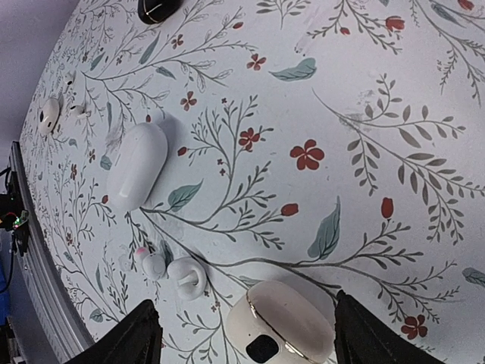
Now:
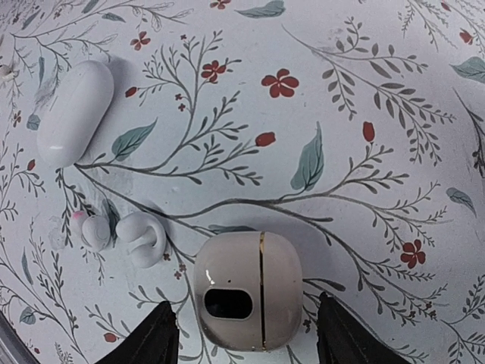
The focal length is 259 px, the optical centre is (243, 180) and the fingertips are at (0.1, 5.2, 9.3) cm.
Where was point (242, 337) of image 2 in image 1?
out of view
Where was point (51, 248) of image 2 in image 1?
[119, 269]
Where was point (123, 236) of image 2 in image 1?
[172, 276]
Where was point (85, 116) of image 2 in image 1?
[143, 174]
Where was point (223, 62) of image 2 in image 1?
[258, 130]
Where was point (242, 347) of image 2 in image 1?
out of view
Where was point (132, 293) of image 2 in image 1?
[179, 315]
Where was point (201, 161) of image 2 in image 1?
[236, 222]
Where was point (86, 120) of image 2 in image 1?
[144, 177]
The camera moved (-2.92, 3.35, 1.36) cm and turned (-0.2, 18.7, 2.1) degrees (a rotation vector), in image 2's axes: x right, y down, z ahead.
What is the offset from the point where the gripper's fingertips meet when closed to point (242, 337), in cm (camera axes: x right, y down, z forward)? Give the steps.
Match in image 1: out of view, so can't triangulate
Depth ≈ 9.0 cm
Right of the camera ≈ -0.1 cm
Down from the camera ≈ 6.2 cm
From the fingertips = (right, down, depth) − fingertips = (-0.1, 6.2, 9.0) − (0.1, 5.2, 9.3) = (-0.2, 1.0, -0.3) cm
Between the fingers? yes
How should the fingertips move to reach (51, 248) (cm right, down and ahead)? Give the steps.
Match in image 1: (119, 269)
Lens distortion: too large to triangulate
Depth ≈ 13.7 cm
Right of the camera ≈ -13.0 cm
Down from the camera ≈ 4.6 cm
From the fingertips = (right, down, depth) − fingertips = (-13.0, 4.6, 13.7) − (0.1, 5.2, 9.3) = (-13.1, -0.6, 4.4) cm
Between the fingers? no
